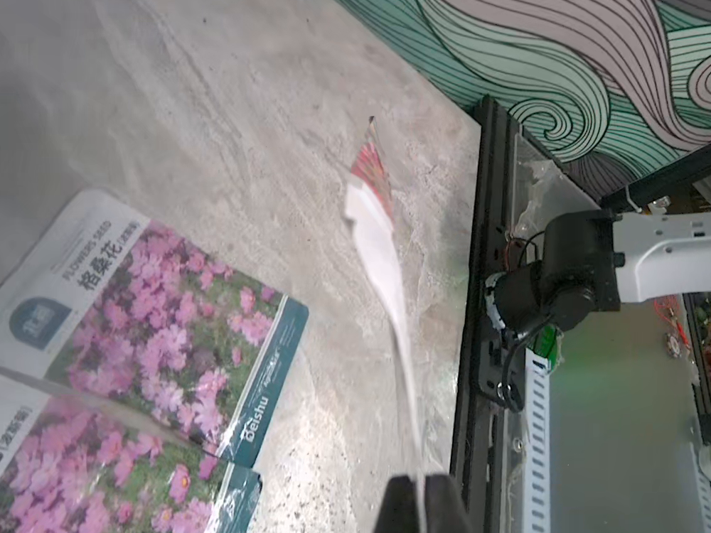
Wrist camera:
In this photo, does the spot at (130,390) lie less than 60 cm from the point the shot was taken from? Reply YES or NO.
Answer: YES
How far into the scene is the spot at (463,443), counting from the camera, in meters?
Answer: 0.430
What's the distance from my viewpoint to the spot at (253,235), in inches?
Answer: 15.1
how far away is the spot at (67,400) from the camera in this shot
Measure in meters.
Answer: 0.292
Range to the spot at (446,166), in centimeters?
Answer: 55.2
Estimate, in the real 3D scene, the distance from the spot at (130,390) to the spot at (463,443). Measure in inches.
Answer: 10.6
